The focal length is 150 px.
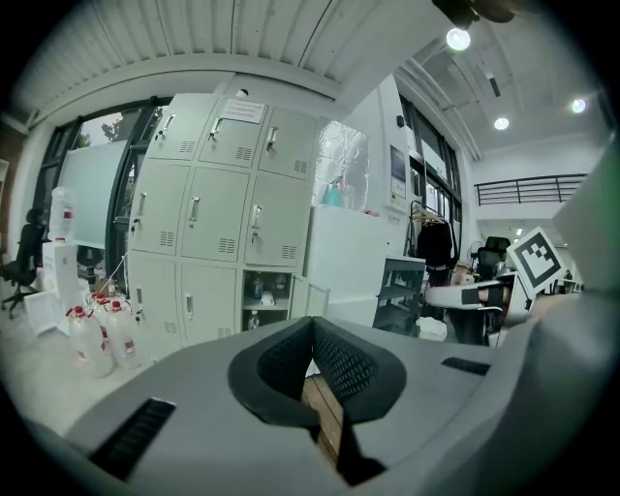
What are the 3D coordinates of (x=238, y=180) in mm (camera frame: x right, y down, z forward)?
(-346, -318, 629)

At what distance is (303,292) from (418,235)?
239.6 centimetres

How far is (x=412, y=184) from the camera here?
2.517m

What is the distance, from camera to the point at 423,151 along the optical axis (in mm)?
2612

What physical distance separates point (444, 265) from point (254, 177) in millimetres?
2665

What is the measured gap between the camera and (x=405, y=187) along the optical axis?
1.776 m

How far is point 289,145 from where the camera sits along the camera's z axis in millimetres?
708

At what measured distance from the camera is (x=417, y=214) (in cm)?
189.1

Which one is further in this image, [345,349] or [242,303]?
[242,303]

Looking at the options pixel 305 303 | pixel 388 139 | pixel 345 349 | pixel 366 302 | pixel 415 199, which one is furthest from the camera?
pixel 415 199

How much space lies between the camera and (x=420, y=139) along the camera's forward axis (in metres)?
2.532

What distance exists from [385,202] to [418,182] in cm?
198.7

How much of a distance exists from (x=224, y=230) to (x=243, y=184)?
9.32 inches

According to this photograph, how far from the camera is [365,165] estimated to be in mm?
1005

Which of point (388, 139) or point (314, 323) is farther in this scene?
point (388, 139)

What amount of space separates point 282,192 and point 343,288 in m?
0.620

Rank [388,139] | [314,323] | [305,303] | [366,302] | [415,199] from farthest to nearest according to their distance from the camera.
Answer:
1. [415,199]
2. [388,139]
3. [366,302]
4. [305,303]
5. [314,323]

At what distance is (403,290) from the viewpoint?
133.0cm

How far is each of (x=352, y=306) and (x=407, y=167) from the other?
2213mm

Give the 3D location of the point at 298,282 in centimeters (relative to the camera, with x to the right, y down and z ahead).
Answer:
(-6.0, 18.1, 72.5)

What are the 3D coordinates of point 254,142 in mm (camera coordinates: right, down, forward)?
(-293, -540, 640)

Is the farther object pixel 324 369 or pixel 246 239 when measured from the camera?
pixel 246 239

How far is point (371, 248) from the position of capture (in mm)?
869
